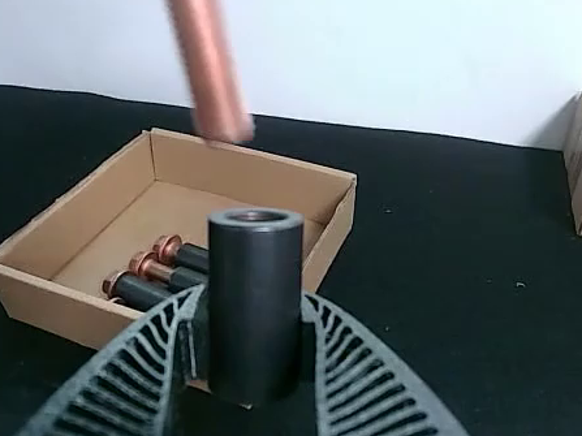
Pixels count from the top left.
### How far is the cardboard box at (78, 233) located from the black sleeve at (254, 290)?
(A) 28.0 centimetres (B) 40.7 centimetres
(A)

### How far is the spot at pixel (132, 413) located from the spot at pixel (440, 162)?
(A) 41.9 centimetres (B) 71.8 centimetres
(A)

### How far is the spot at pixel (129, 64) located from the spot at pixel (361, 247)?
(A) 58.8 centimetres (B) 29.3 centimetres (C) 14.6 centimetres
(B)

